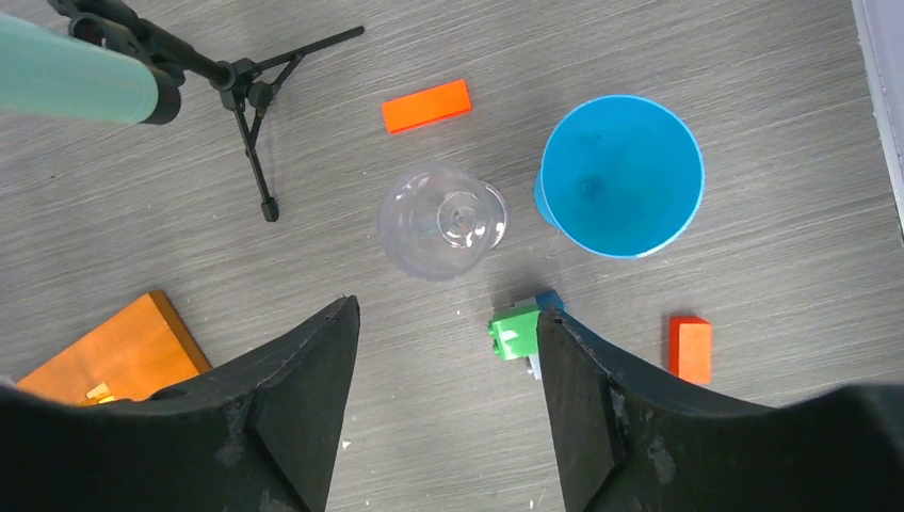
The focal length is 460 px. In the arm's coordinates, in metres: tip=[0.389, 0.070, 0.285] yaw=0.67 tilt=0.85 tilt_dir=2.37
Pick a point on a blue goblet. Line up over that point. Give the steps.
Blue goblet: at (622, 176)
Spot straight below the gripper: (491, 264)
Gap right in the picture ≈ 0.094 m
Gap up in the picture ≈ 0.067 m
Picture right, in the arm's axes = (cos(yaw), sin(yaw)) = (cos(0.67), sin(0.67)) = (0.784, 0.621)
Picture up, in the arm's axes = (-sin(yaw), cos(yaw)) = (-0.621, 0.784)
Move = gap right · picture right + gap up · picture up = 0.094 · (0.784, 0.621) + 0.067 · (-0.621, 0.784) = (0.032, 0.111) m
New position = tip + move = (0.389, 0.070) + (0.032, 0.111) = (0.421, 0.181) m
Length of the move = √(0.032² + 0.111²) = 0.116 m
Lined up to begin with (within 0.02 m)? 0.116 ≥ 0.02, so no
